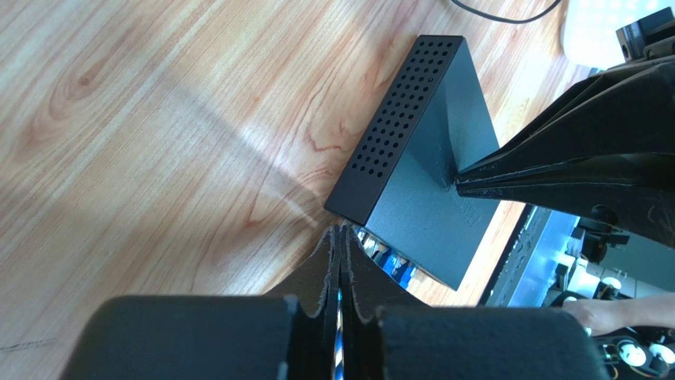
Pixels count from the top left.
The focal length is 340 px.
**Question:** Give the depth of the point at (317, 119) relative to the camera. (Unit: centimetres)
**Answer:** 14.0 centimeters.

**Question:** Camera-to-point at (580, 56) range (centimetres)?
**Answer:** 34.2 centimeters.

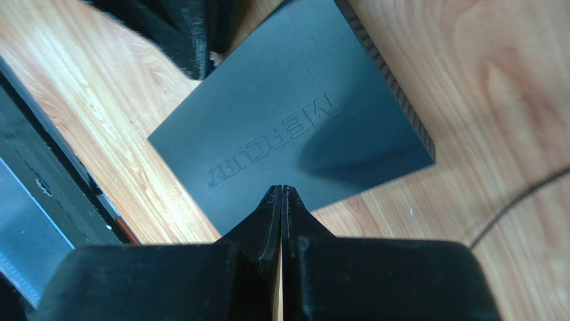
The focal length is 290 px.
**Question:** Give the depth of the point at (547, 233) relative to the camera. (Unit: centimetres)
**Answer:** 14.5 centimeters.

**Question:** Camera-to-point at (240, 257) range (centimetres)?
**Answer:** 4.0 centimeters.

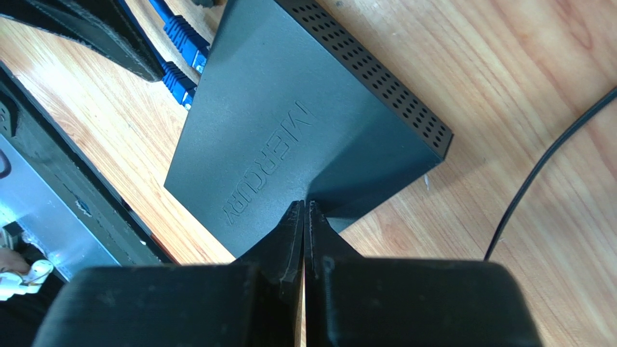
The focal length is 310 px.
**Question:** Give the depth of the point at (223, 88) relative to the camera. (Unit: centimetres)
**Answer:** 14.1 centimeters.

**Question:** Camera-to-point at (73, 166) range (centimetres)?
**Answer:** 35.6 centimeters.

